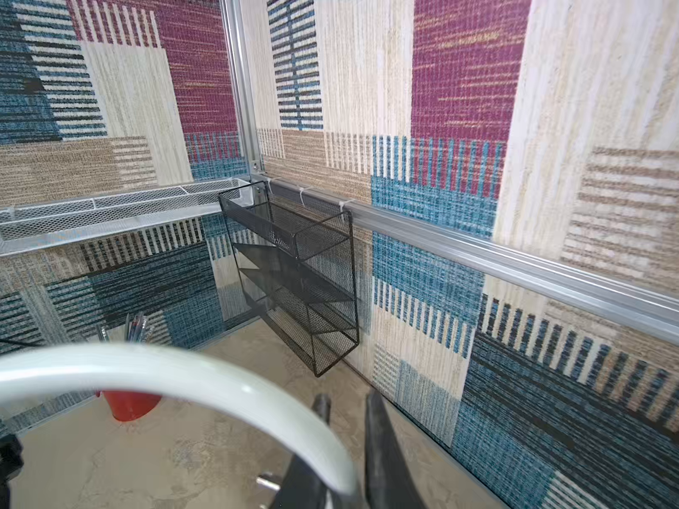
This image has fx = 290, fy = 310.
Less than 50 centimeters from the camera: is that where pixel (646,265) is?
Yes
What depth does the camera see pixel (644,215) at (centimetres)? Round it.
25 centimeters
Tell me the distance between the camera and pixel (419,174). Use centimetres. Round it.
42 centimeters
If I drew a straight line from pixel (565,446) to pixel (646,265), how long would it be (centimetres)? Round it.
25 centimeters
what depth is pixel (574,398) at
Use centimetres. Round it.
35 centimeters
